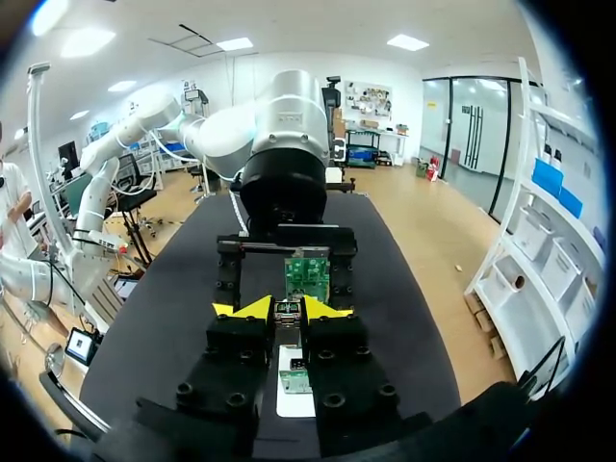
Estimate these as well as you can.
[request] Find the depth of the card at (308, 274).
[reply] 28.1 cm
[request] At what distance from the camera does point (135, 252) appear?
[reply] 163.4 cm
[request] Depth reading at point (182, 66)?
[reply] 293.3 cm
[request] When you look at this picture and think about how far things are from the camera, which would you say is nearer, point (265, 338) or point (445, 291)?
[reply] point (265, 338)
[request] Please report the distance between the lens and point (302, 85).
[reply] 22.5 cm
[request] Distance from the card at (308, 274) to point (182, 66)?
[reply] 510.2 cm
